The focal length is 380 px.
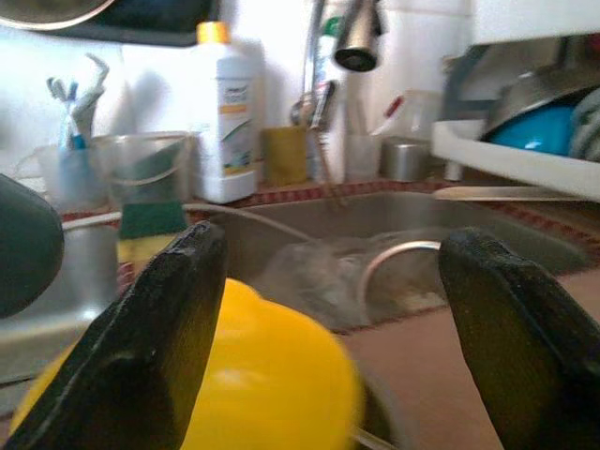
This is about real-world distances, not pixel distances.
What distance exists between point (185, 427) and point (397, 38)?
2.289 ft

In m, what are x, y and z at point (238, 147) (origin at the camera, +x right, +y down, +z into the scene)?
(-0.084, -0.097, 0.511)

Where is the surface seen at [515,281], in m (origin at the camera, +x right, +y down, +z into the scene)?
(0.040, 0.012, 0.069)

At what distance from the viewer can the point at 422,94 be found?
658 millimetres

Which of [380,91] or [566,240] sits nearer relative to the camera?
[566,240]

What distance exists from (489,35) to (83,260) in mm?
629

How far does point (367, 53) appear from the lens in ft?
1.263

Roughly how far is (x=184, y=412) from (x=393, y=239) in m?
0.546

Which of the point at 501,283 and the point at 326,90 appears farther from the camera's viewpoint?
the point at 326,90

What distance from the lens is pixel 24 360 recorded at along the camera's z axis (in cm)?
44.7

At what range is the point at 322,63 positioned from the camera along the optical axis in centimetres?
56.9

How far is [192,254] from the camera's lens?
0.255ft

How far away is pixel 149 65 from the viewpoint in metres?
0.521

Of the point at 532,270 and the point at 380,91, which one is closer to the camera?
the point at 532,270

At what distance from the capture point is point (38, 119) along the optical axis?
48.8 cm

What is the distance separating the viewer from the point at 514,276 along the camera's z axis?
7.1cm

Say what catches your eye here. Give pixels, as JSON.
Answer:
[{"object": "yellow bowl", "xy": [263, 383]}]

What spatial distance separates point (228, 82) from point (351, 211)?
27.3cm
